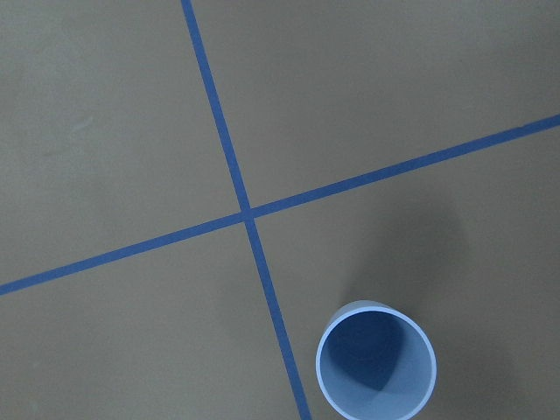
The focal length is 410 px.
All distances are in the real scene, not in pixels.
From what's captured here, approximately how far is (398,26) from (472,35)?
0.070 metres

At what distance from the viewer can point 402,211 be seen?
0.382 m

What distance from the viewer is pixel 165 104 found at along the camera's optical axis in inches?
16.37

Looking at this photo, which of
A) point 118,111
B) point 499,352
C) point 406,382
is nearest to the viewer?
point 406,382

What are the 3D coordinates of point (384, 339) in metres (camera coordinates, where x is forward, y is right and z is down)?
(0.372, 0.096, 0.117)

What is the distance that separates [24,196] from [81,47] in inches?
6.66

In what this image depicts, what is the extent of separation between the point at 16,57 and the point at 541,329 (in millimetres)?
593

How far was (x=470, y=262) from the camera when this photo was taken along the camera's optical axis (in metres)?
0.372

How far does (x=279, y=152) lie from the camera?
39.9 centimetres

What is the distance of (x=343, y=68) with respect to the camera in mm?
397

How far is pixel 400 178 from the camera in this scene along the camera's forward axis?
38.4cm

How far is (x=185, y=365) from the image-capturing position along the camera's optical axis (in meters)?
0.397

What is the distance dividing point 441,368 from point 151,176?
333mm

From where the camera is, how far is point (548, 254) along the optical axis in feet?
1.195

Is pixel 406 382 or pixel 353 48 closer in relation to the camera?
pixel 406 382

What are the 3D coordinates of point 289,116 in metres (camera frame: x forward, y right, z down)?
(0.400, 0.009, -0.094)

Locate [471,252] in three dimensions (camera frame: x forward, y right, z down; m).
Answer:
(0.372, 0.175, 0.037)

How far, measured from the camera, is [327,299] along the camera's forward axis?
385 millimetres

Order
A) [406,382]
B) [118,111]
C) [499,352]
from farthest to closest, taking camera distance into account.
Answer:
[118,111]
[499,352]
[406,382]

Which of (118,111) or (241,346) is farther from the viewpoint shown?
(118,111)

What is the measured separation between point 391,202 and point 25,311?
38.8cm

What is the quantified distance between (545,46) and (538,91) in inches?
1.69

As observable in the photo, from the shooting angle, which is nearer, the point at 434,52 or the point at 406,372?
the point at 406,372
